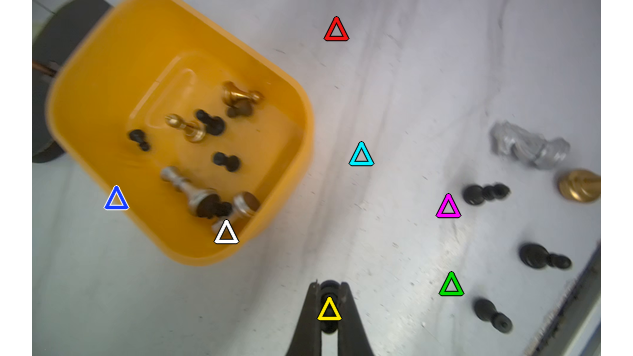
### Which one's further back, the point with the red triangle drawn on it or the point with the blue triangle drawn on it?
The point with the red triangle drawn on it

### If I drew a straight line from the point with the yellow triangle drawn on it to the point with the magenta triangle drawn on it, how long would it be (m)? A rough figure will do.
0.16 m

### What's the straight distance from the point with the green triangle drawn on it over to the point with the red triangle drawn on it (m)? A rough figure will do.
0.27 m

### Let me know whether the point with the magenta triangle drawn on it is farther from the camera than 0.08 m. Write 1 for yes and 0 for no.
1

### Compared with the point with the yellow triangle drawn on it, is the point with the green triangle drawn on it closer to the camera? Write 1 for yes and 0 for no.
0

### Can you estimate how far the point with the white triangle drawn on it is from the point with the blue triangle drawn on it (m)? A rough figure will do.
0.09 m

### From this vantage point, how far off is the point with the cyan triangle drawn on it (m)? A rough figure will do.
0.21 m

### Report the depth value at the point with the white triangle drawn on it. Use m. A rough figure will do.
0.19 m

